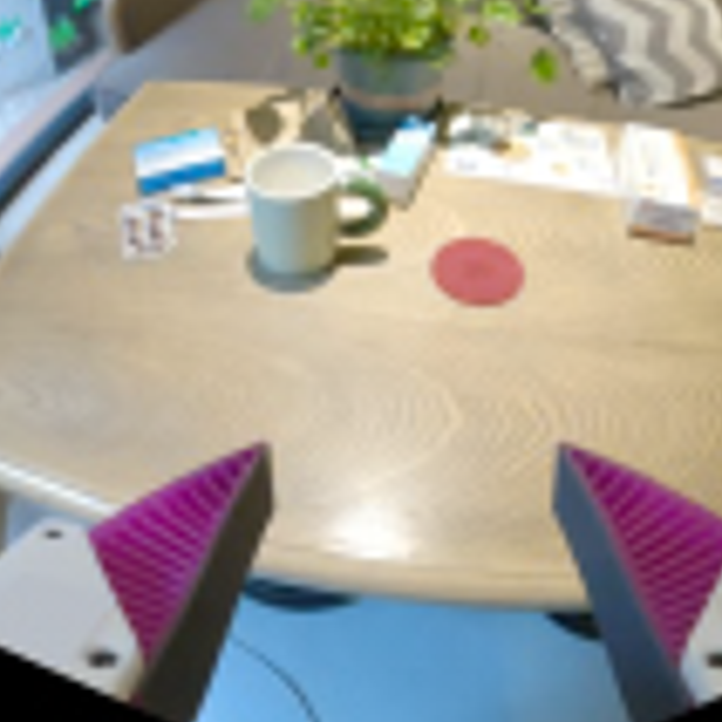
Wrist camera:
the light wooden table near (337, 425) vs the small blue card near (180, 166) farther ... small blue card
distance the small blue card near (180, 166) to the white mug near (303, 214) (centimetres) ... 21.7
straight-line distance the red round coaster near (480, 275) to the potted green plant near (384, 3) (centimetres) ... 31.4
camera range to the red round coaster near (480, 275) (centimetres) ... 55.4
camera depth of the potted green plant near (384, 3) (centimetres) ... 55.7
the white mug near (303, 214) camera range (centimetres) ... 49.4
